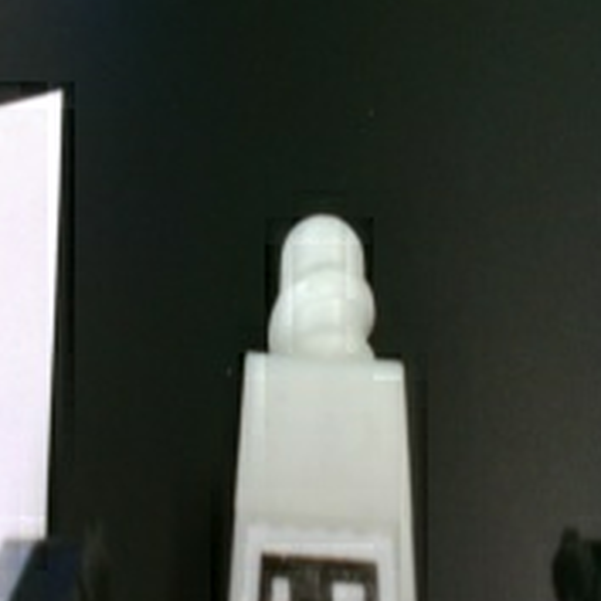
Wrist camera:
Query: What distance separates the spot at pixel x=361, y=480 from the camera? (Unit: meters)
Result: 0.089 m
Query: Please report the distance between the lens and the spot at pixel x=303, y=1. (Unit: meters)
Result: 0.188 m
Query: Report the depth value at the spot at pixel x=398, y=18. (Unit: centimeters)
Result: 18.5 cm
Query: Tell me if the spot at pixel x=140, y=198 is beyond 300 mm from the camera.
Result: no
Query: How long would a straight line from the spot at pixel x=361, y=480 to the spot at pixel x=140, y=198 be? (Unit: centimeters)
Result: 9.4 cm
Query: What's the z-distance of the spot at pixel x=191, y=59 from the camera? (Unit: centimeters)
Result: 17.7 cm
